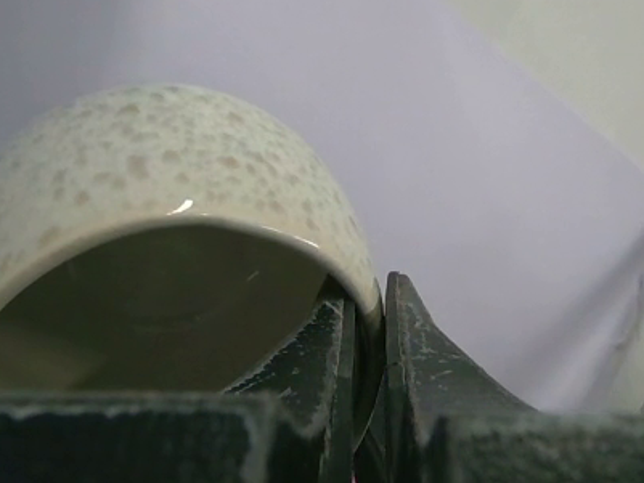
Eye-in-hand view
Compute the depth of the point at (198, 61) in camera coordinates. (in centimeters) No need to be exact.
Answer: 74 cm
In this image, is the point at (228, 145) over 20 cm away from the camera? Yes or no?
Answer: No
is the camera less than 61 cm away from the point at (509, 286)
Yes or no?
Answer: No
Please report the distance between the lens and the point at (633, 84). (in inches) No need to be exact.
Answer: 34 in
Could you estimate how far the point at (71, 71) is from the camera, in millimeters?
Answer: 720 mm
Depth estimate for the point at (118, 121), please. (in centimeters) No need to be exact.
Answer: 12 cm
